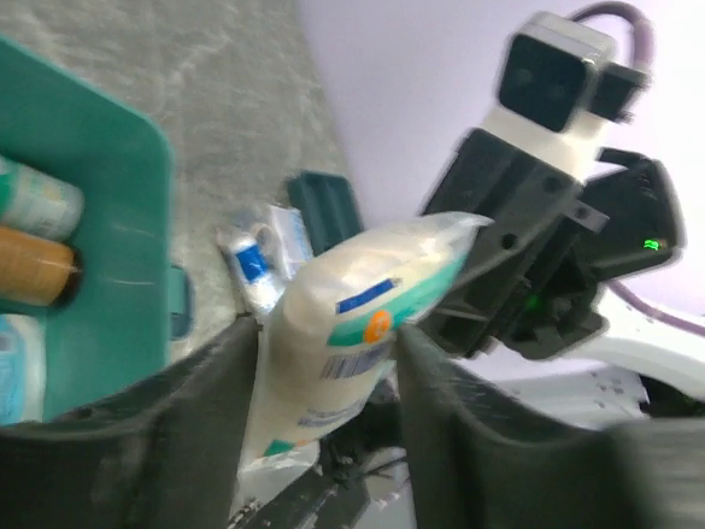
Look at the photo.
Along the camera's viewing axis, the point at (650, 181) is 27.3 centimeters out.
The picture puts the point at (444, 406) at a depth of 7.9 centimeters.
In the depth comparison of the point at (264, 115) and the point at (95, 25), the closer one is the point at (95, 25).
When the point at (577, 406) and the point at (158, 359) are compared by distance to the camera, the closer is the point at (158, 359).
From the lens, the point at (633, 398) is about 48.1 centimeters away.
